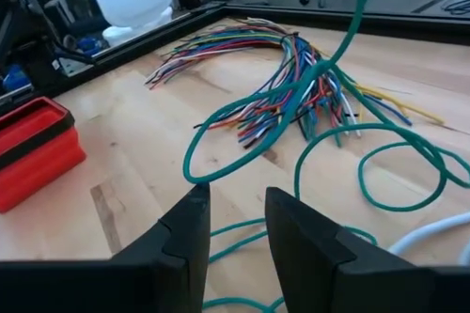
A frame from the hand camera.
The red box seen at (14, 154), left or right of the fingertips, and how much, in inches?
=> Something like 7.3 inches to the left.
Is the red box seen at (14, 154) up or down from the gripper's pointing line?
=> Shift down.
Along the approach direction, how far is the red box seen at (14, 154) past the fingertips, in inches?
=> About 6.0 inches, forward only.
